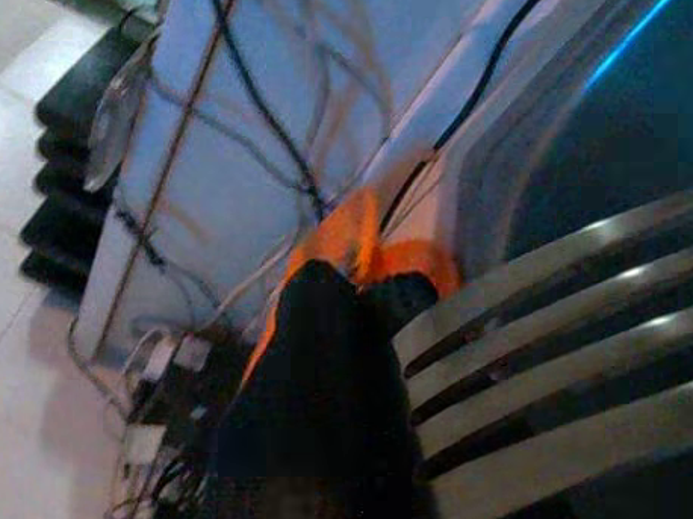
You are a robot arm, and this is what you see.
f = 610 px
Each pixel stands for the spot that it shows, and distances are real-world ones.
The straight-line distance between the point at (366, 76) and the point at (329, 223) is 11 cm.
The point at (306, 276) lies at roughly 9 cm from the camera.
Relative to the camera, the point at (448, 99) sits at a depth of 45 cm.
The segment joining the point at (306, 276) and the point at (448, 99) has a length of 39 cm.
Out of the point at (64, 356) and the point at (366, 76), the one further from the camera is the point at (64, 356).
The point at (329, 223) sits 46 cm from the camera.
